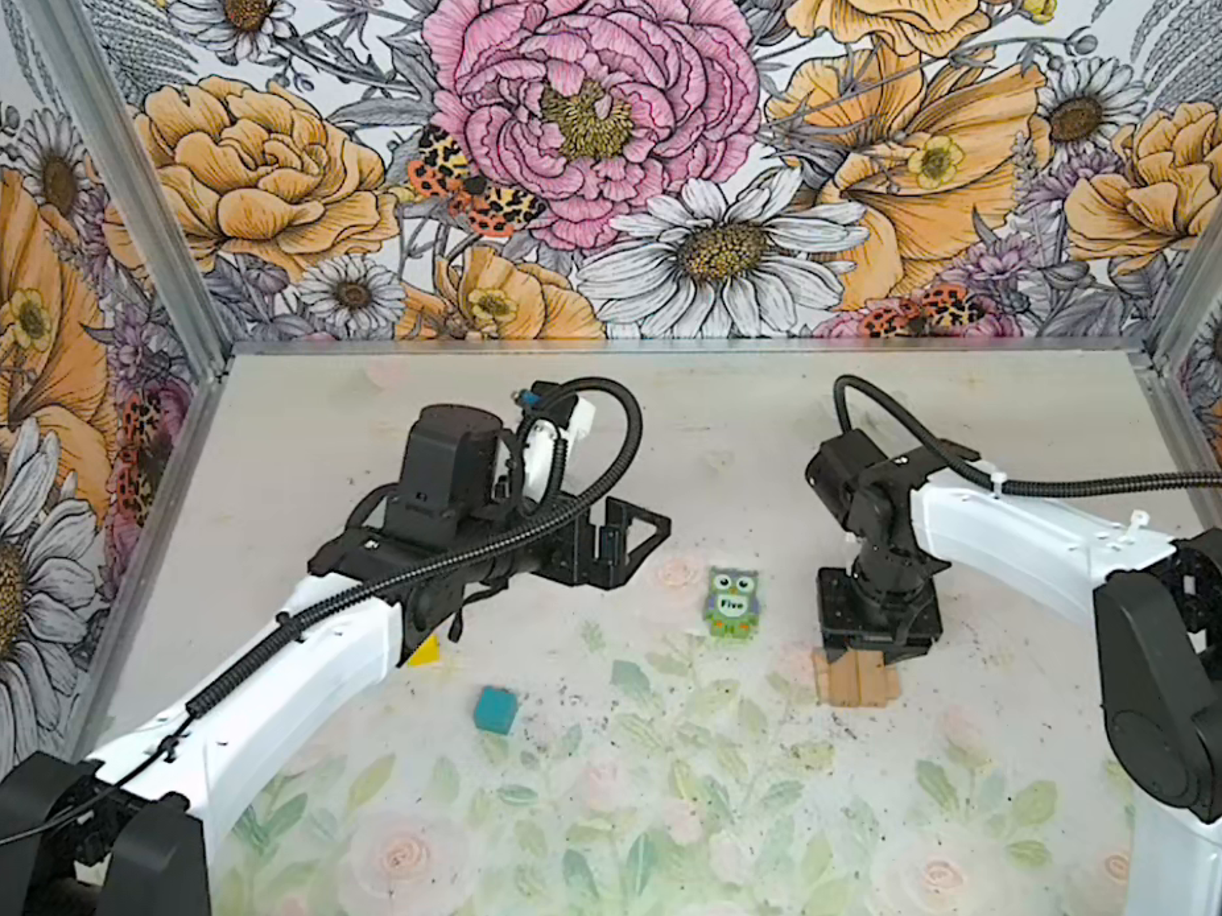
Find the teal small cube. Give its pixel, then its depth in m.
(494, 706), 0.941 m
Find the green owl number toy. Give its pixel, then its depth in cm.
(730, 599), 99.6 cm
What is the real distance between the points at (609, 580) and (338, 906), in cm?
37.3
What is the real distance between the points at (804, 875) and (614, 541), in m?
0.35
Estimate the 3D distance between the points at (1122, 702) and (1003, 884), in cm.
38.5
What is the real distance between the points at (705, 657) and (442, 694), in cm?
25.3
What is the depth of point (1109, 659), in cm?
54.0
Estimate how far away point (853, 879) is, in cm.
84.1
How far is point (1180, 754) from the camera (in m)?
0.52
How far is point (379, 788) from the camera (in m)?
0.89
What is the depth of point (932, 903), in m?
0.83
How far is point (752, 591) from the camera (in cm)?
101.1
